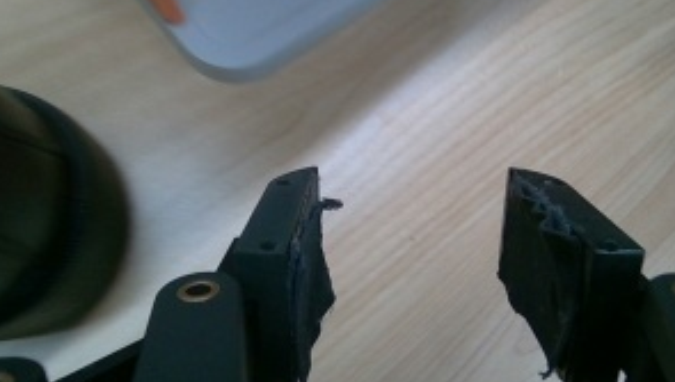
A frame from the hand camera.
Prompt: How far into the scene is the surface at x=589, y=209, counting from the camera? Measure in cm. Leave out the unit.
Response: 8.2

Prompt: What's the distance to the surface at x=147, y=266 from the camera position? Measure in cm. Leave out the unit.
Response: 18.0

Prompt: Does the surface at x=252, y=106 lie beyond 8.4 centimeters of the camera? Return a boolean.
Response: true

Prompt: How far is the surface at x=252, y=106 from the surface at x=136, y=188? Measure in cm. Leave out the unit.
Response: 5.4

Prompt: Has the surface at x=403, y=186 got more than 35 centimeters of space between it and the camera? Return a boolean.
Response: false

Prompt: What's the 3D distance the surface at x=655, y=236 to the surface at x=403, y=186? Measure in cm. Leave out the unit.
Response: 12.0

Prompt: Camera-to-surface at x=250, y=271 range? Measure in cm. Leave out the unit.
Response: 7.6

